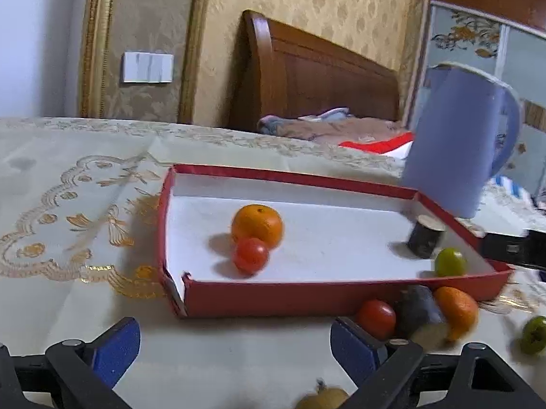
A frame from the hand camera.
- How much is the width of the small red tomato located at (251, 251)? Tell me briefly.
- Somewhere near 2.5 centimeters.
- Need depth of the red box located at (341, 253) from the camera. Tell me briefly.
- About 31.6 centimeters.
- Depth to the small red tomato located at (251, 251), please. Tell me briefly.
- It's roughly 25.8 centimeters from the lens.
